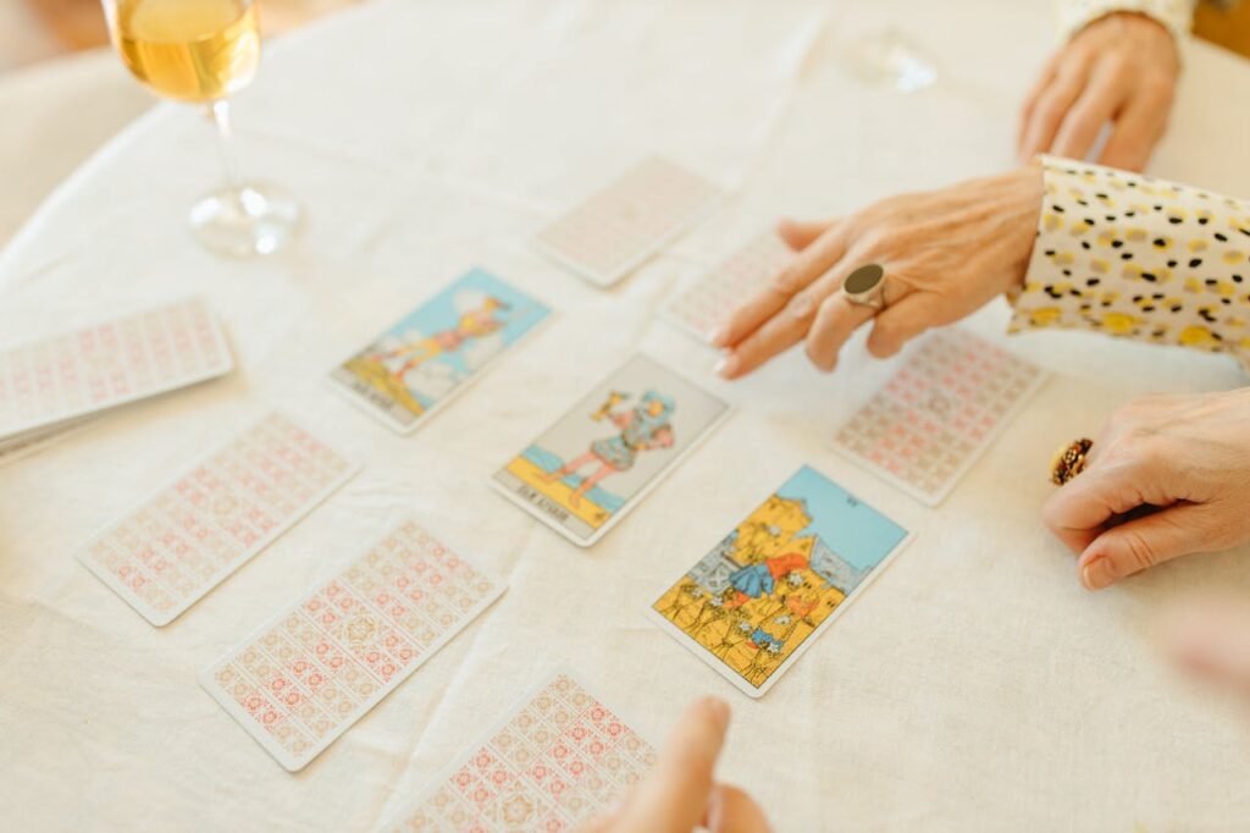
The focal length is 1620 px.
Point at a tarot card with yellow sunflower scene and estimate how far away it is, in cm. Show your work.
Position in the image: (778, 580)
Edge pixels: (692, 651), (868, 506)
Size in pixels = √((868 − 692)² + (651 − 506)²) = 228 px
Real size ≈ 8.7 cm
Distance from the camera = focal length × real size / size in pixels = 1620 × 8.7 / 228 = 61.8 cm
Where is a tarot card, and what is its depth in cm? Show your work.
Position in the image: (348, 641)
Edge pixels: (241, 722), (468, 560)
Size in pixels = √((468 − 241)² + (722 − 560)²) = 279 px
Real size ≈ 10.4 cm
Distance from the camera = focal length × real size / size in pixels = 1620 × 10.4 / 279 = 60.4 cm
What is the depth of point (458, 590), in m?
0.619
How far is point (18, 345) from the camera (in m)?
0.705
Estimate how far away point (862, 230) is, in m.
0.708
